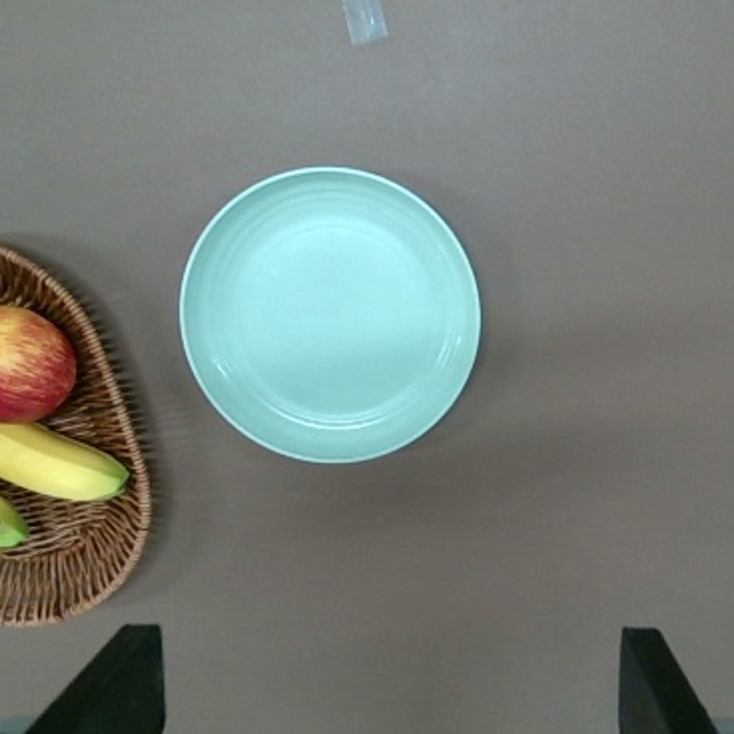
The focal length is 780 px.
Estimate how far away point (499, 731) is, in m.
0.60
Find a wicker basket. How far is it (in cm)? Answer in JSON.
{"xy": [80, 553], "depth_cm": 55.0}
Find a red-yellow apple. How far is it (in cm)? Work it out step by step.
Position in the image: (8, 364)
Edges: (5, 306), (5, 421)
Size in the image = 421 - 306 = 115 px
Physical size ≈ 7.2 cm
Depth = focal length · physical size / size in the image = 780 · 7.2 / 115 = 48.8 cm
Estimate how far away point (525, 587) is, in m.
0.58
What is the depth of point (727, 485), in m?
0.56
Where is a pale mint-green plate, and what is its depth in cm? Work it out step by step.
Position in the image: (328, 294)
Edges: (180, 315), (479, 315)
Size in the image = 479 - 180 = 299 px
Physical size ≈ 19.7 cm
Depth = focal length · physical size / size in the image = 780 · 19.7 / 299 = 51.4 cm
